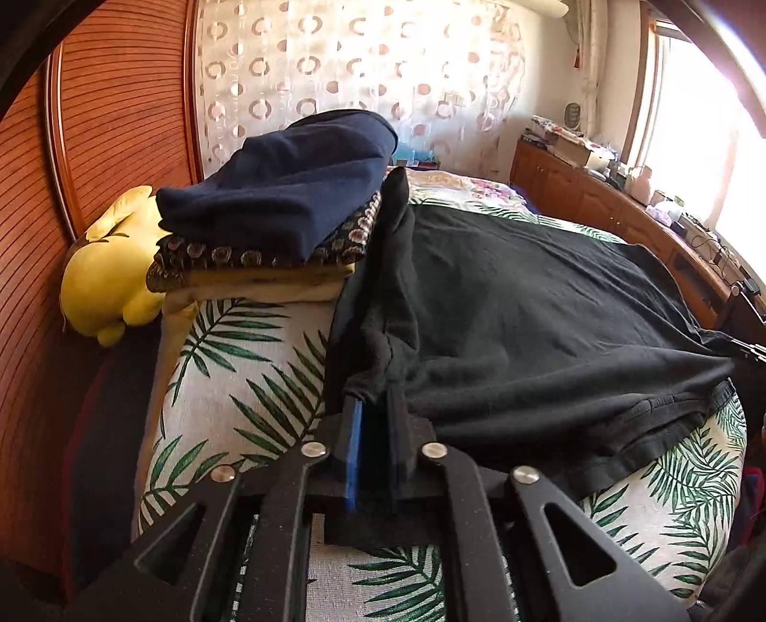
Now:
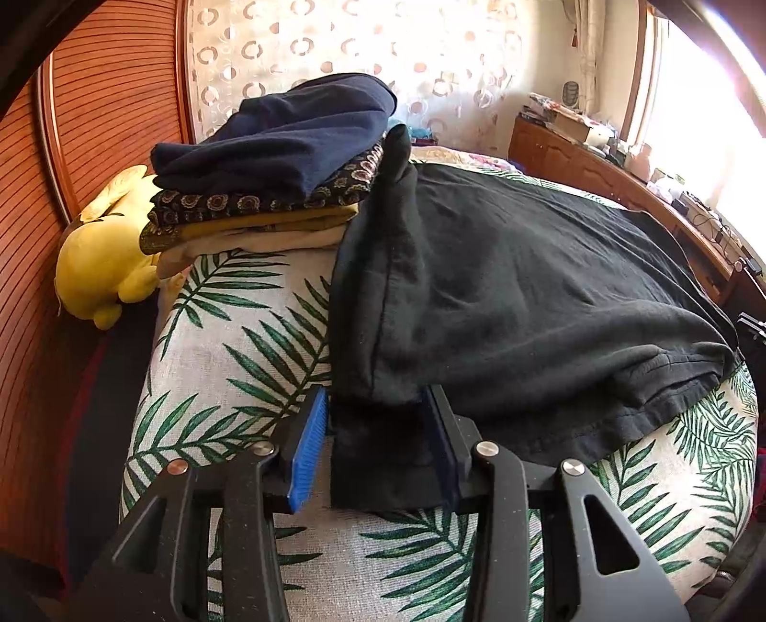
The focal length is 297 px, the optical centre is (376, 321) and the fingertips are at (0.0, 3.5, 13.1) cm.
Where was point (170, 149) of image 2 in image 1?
[175, 195]
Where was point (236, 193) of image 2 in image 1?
[239, 247]
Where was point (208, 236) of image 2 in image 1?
[213, 283]
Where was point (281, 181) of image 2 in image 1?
[281, 240]
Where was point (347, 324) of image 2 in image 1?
[342, 383]
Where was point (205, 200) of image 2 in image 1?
[210, 251]
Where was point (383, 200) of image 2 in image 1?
[380, 252]
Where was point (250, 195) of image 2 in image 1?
[252, 250]
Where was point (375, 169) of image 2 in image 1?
[372, 223]
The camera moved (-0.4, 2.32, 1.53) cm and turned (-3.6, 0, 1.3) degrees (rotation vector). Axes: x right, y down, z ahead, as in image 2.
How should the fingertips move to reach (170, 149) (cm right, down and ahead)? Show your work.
Same point in image 1: (175, 195)
Lens distortion: too large to triangulate
Depth by eye ≈ 15.1 cm
Right of the camera ≈ -15.3 cm
Down from the camera ≈ -12.8 cm
Offset = (right, down, depth) − fingertips = (-15.3, -12.8, 15.1) − (0.0, 3.5, 13.1) = (-15.3, -16.3, 2.0) cm
If I closed now, would that point be between the fingertips? no
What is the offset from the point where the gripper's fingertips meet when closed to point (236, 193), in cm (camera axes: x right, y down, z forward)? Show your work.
Same point in image 1: (239, 247)
Lens distortion: too large to triangulate
Depth by eye ≈ 16.1 cm
Right of the camera ≈ -9.0 cm
Down from the camera ≈ -8.2 cm
Offset = (right, down, depth) − fingertips = (-9.0, -8.2, 16.1) − (0.0, 3.5, 13.1) = (-9.0, -11.7, 3.0) cm
If I closed now, would that point be between the fingertips? no
